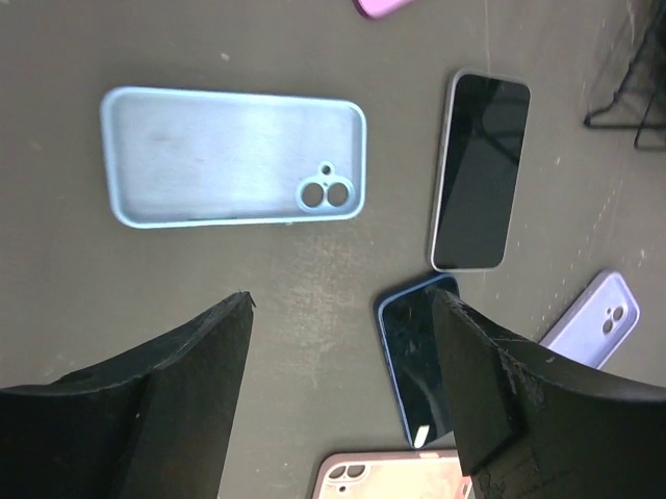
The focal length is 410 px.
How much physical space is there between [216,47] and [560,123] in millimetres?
275

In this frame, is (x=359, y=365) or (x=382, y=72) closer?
(x=382, y=72)

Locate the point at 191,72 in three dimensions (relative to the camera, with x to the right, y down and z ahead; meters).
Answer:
(-0.084, -0.102, 0.231)

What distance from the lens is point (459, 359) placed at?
114mm

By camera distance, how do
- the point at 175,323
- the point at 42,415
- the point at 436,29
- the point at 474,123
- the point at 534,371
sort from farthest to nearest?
the point at 474,123, the point at 436,29, the point at 175,323, the point at 534,371, the point at 42,415

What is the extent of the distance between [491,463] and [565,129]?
33.0 centimetres

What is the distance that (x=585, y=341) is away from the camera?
1.299 ft

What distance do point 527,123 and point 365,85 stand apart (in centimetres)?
14.4

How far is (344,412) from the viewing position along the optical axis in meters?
0.32

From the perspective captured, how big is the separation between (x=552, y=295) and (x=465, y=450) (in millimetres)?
311

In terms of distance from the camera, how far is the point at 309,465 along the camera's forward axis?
316 millimetres

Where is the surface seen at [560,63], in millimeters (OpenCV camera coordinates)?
(179, -150, 324)

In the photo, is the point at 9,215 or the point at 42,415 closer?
the point at 42,415

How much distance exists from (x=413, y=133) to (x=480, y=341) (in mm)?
220

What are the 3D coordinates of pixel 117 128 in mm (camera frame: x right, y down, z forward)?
(-120, -66, 219)

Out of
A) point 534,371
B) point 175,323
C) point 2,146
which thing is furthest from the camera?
point 175,323

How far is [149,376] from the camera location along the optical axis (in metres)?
0.07

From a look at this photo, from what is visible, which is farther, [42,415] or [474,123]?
[474,123]

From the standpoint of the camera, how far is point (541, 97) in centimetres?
32.4

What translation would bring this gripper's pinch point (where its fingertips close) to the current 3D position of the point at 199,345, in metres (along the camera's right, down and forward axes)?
(-0.034, 0.004, -0.053)

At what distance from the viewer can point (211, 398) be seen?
10.5cm

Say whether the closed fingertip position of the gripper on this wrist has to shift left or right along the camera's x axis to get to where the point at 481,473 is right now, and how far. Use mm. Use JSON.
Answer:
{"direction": "right", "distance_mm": 34}

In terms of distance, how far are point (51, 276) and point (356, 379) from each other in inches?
8.43

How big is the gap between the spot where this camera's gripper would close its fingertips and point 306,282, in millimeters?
135

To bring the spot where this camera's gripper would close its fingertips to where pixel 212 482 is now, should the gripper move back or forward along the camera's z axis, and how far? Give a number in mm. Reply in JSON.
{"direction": "back", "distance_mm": 42}

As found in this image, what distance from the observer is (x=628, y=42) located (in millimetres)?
344

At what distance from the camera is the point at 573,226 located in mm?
366
